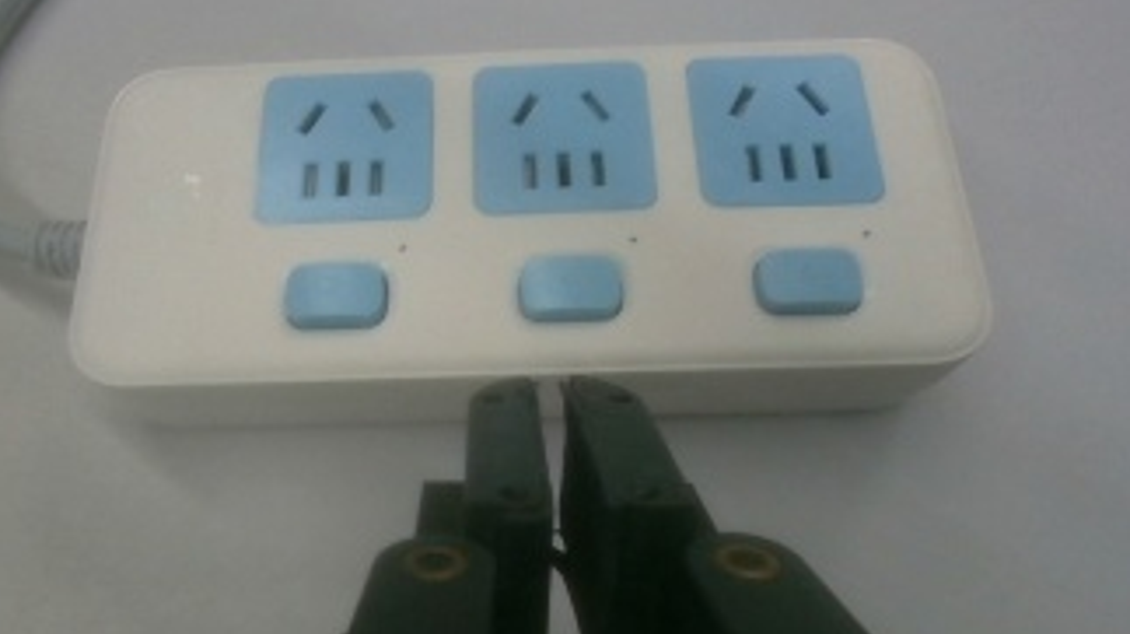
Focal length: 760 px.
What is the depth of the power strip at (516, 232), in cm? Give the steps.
Physical size ≈ 16.2 cm
Edge pixels: (87, 242), (968, 223)
Size in pixels = sqrt((968 - 87)^2 + (242 - 223)^2) = 881 px
Distance = focal length * physical size / size in pixels = 760 * 16.2 / 881 = 14.0 cm
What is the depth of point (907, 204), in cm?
13.7
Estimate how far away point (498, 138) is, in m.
0.14
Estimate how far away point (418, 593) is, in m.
0.07
